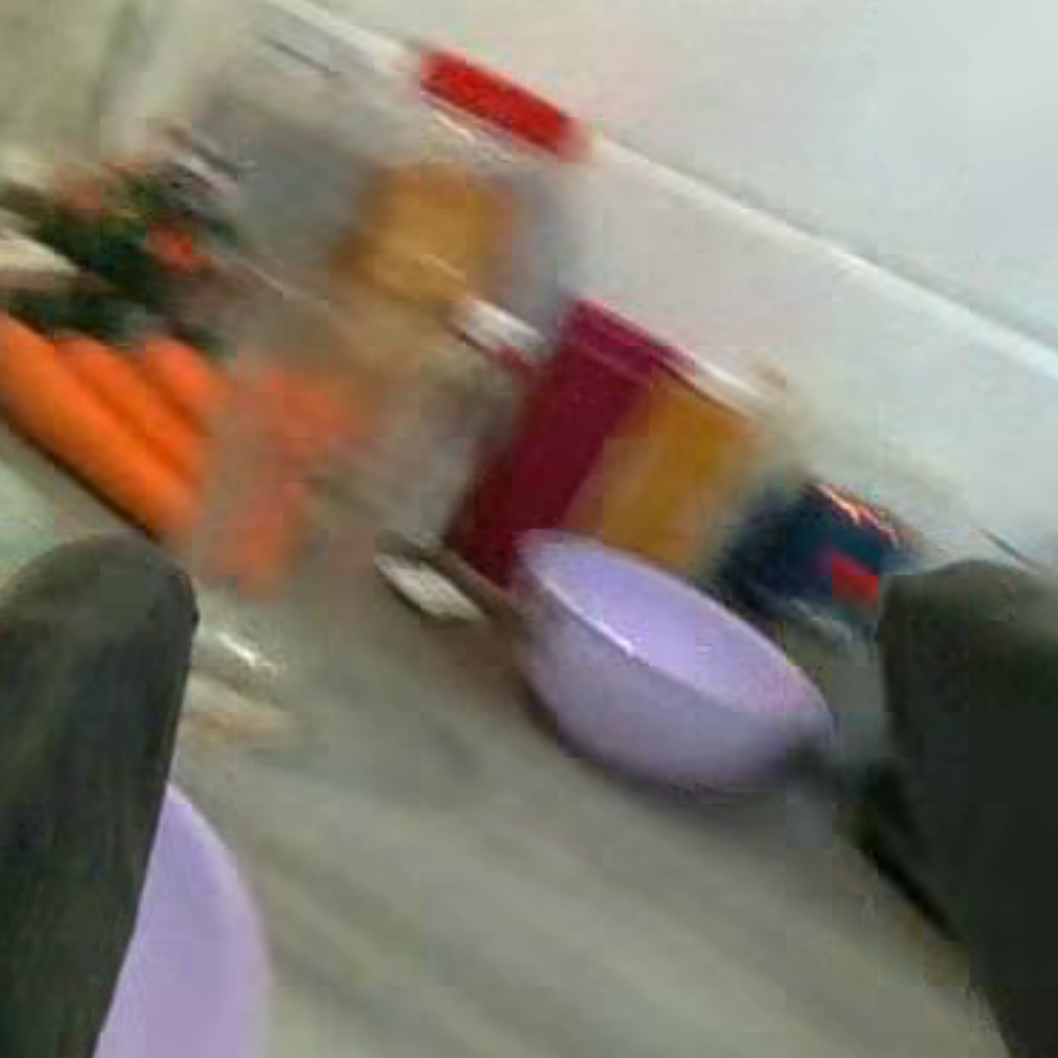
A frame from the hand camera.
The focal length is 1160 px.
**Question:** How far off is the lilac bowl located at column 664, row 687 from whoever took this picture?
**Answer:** 43.7 centimetres

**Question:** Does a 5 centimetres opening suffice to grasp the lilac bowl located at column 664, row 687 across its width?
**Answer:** no

